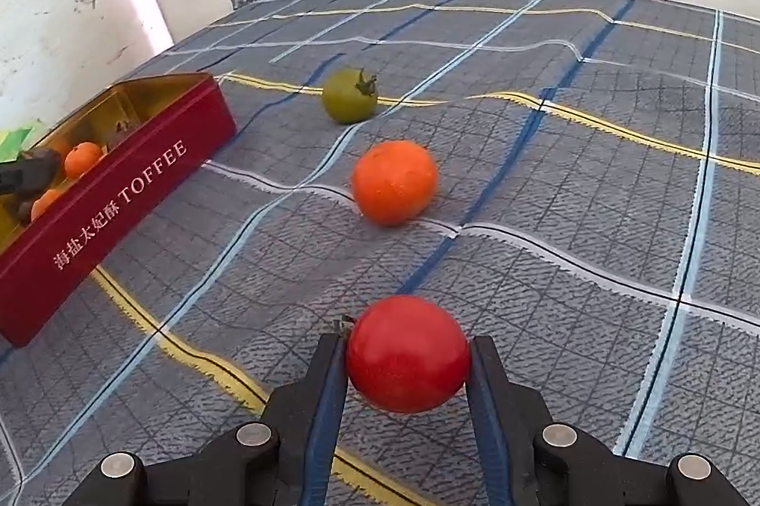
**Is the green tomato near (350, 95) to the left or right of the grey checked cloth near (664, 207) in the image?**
left

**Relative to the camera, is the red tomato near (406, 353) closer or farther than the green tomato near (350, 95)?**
closer

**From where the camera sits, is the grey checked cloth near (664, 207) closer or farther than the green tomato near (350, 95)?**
closer

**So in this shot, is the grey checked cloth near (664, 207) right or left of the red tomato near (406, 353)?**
right

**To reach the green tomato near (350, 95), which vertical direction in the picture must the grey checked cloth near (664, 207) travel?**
up

